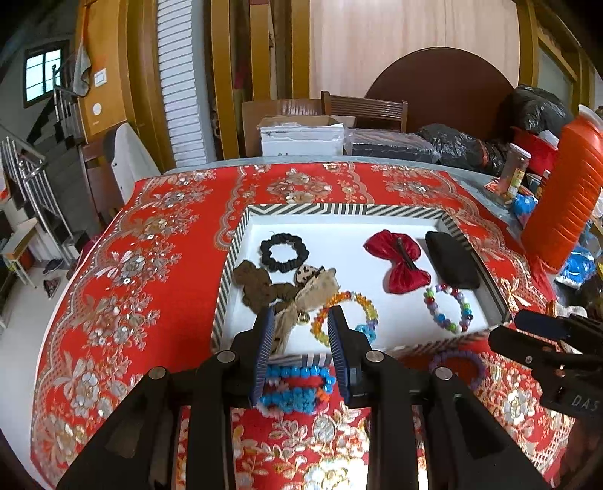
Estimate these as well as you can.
[request] i need the depth for pixel (455, 115)
Roughly is fine. Write numbers in words.
[reply] Eighty-nine centimetres.
[request] Which is the closer of the two, pixel (459, 205) or pixel (420, 308)?
[reply] Pixel (420, 308).
[request] What is the distance between the camera and pixel (485, 357)? Roughly is fine. Write numbers in words.
[reply] Nineteen centimetres.
[request] distance from camera to pixel (334, 288)? Roughly is fine. Write numbers in words.
[reply] Twenty-five centimetres.
